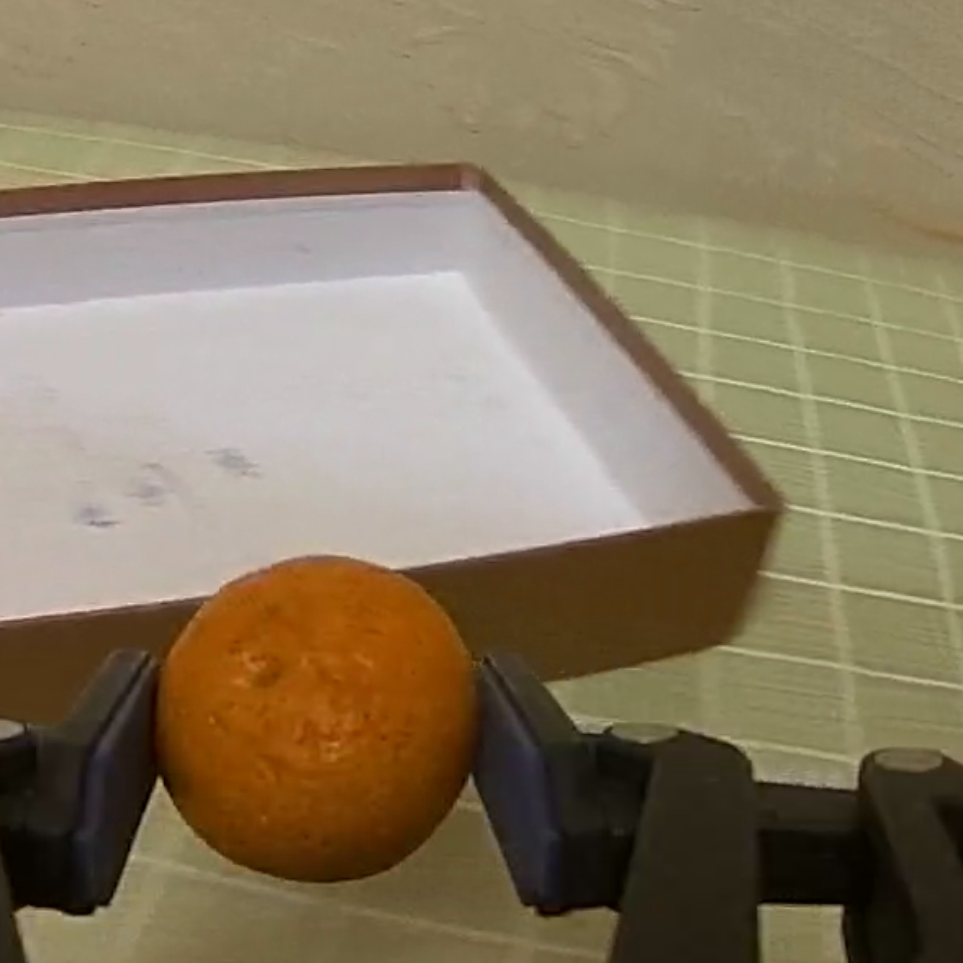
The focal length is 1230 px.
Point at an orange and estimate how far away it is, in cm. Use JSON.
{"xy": [318, 695], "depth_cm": 13.1}
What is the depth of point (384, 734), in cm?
13.0
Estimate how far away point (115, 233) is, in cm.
41.5
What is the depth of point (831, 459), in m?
0.38
